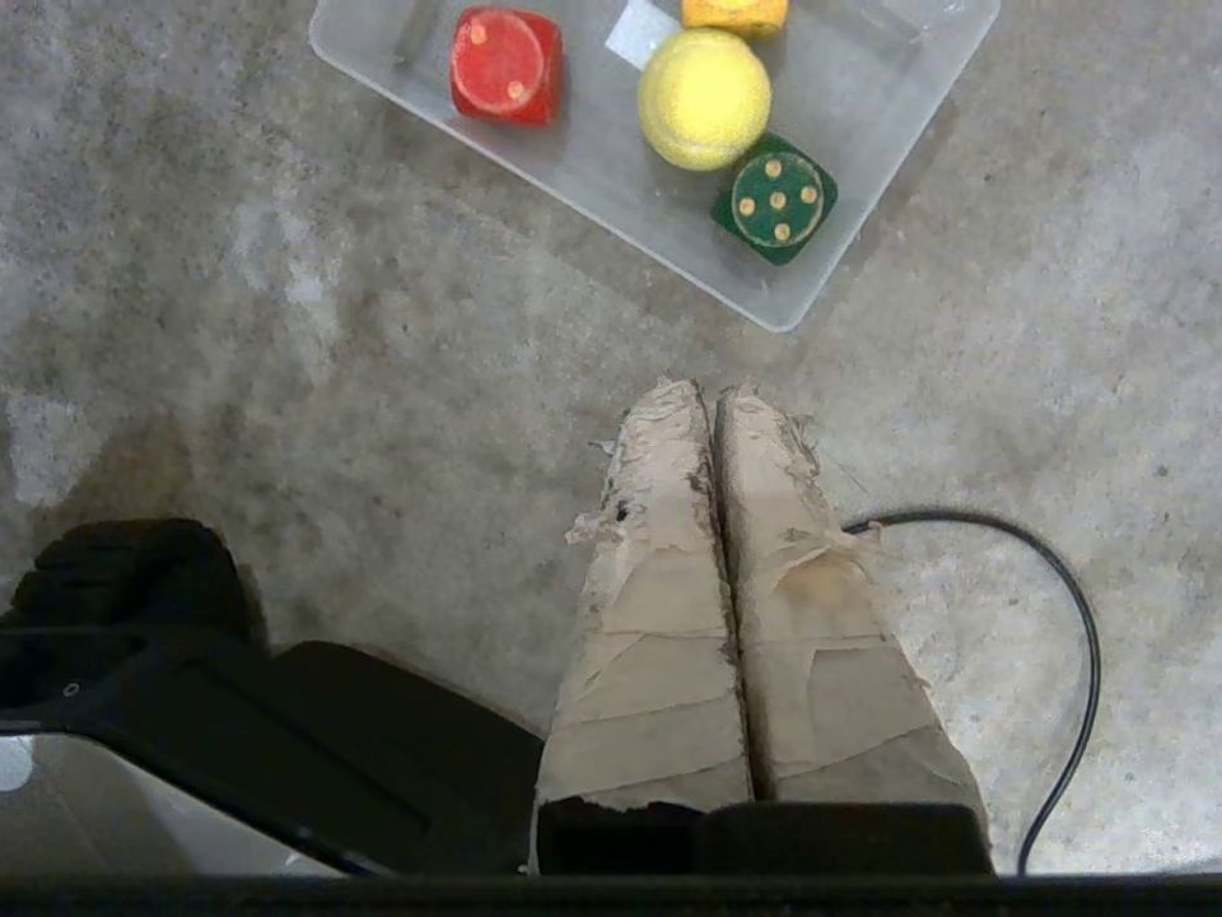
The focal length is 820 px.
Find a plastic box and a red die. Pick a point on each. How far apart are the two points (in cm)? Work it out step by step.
Plastic box: at (864, 59), depth ≈ 42.6 cm
Red die: at (508, 40), depth ≈ 38.9 cm
Offset across the image ≈ 18.1 cm
Depth offset = 42.6 - 38.9 = 3.7 cm
Straight-line distance = √(offset across the image² + depth offset²) = √(18.1² + 3.7²) = 18.5 cm
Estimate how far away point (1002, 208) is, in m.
0.446
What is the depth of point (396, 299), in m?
0.479
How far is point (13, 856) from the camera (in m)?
0.295
